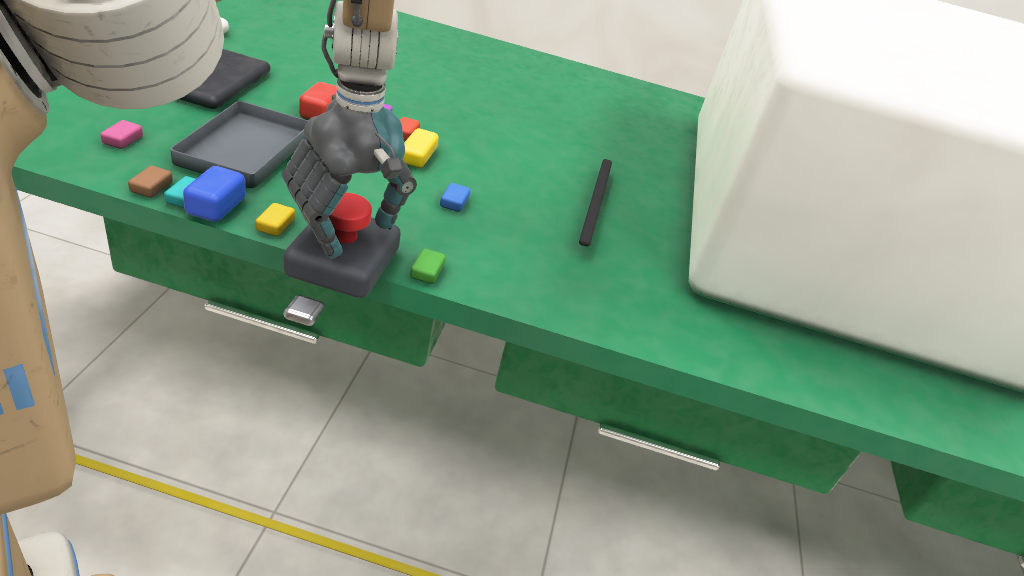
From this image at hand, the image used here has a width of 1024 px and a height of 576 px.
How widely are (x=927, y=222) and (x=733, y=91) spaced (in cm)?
43.5

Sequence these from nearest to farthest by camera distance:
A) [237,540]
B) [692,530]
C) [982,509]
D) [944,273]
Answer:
1. [944,273]
2. [982,509]
3. [237,540]
4. [692,530]

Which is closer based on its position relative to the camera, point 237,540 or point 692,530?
point 237,540

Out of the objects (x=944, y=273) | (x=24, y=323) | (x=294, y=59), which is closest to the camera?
(x=24, y=323)

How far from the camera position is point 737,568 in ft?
5.539

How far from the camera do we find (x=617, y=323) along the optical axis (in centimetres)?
110.3

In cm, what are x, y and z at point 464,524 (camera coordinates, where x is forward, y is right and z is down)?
(163.8, -10.8, 53.7)

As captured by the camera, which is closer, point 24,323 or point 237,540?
point 24,323

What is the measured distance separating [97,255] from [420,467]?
1164mm

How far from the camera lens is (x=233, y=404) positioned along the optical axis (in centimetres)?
177.0

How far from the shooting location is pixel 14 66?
38.7 cm

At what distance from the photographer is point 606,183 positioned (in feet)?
4.534

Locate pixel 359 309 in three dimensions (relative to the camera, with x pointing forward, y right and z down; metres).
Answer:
(1.259, -0.266, 0.038)

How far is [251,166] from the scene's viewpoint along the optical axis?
1.235 metres

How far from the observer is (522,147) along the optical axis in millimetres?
1489

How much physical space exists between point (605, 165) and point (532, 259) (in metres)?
0.345

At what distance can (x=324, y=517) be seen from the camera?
62.34 inches

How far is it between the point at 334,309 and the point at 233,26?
0.831 m

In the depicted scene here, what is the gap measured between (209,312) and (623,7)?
230.3cm

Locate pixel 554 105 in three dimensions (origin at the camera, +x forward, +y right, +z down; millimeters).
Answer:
(1684, 99, -426)

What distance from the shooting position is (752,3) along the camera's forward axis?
4.616ft

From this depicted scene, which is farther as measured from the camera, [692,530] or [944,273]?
[692,530]

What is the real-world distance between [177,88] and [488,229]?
32.22 inches
